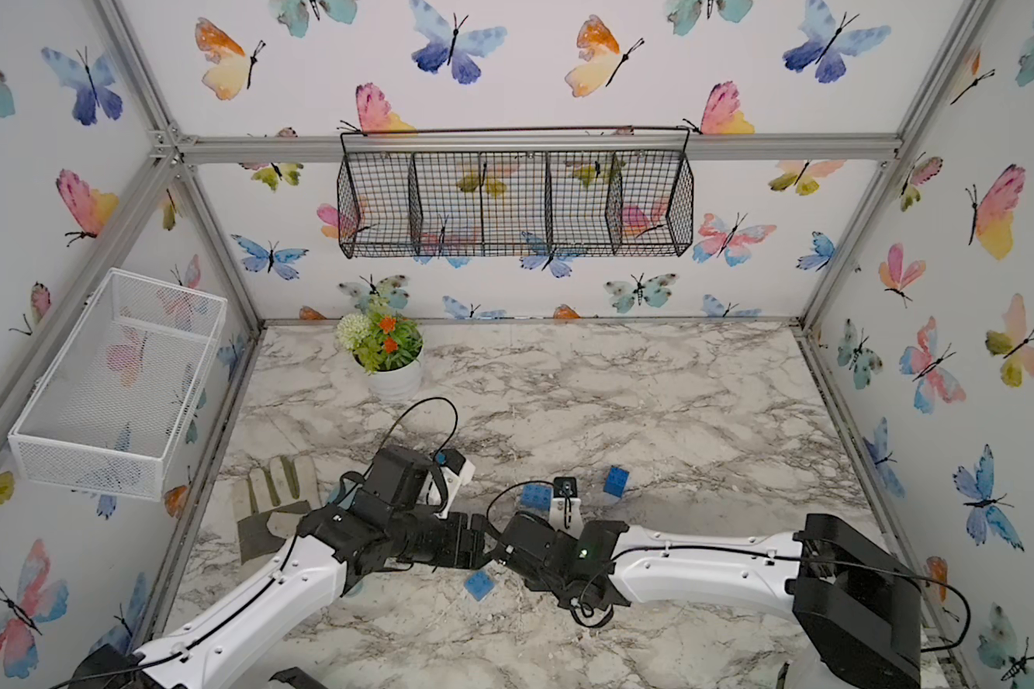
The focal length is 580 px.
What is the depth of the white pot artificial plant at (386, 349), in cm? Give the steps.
Endpoints: (357, 368), (415, 330)
True size ~ 11.5 cm
Apparent size = sqrt((415 - 357)**2 + (368 - 330)**2) = 69 px
Distance = focal length * true size / apparent size = 580 * 11.5 / 69 = 96.7 cm
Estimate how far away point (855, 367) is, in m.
1.120
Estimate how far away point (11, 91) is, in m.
0.683
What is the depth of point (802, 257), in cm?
115.1
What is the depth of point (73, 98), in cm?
77.8
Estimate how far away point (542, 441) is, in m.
1.049
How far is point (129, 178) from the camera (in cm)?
88.6
